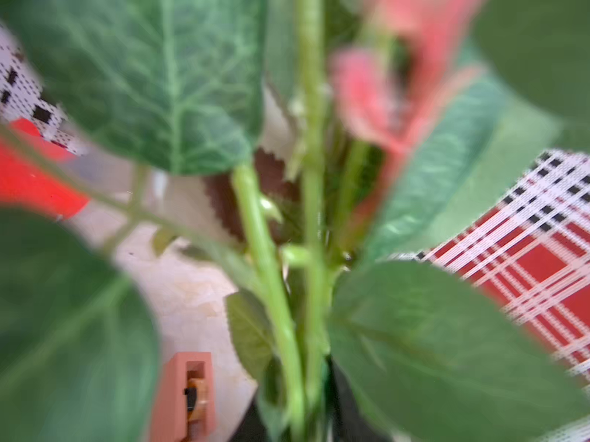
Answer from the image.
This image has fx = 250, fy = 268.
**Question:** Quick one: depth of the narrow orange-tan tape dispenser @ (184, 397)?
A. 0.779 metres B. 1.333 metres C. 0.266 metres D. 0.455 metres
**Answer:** C

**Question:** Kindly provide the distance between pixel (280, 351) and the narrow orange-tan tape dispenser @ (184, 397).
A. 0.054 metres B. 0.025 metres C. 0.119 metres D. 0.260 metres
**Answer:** D

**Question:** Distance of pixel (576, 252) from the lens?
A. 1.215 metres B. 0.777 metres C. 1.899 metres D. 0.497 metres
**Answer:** D

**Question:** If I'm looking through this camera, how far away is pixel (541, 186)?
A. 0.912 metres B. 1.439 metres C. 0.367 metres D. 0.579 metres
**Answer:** D

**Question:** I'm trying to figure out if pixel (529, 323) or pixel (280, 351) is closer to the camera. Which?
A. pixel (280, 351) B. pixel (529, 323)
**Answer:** A

